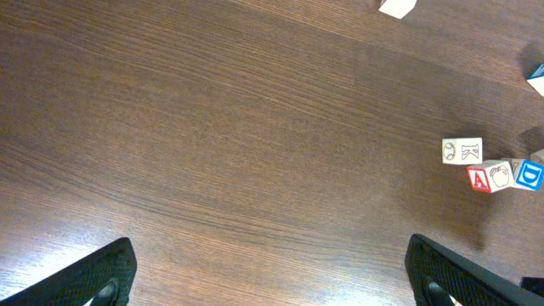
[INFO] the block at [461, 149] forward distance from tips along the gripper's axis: 9 in
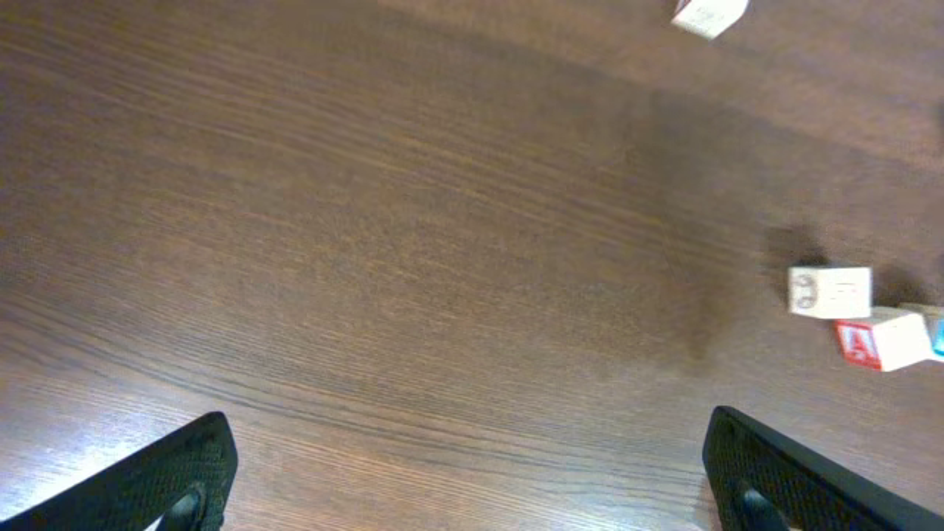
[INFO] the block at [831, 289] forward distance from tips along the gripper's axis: 7 in
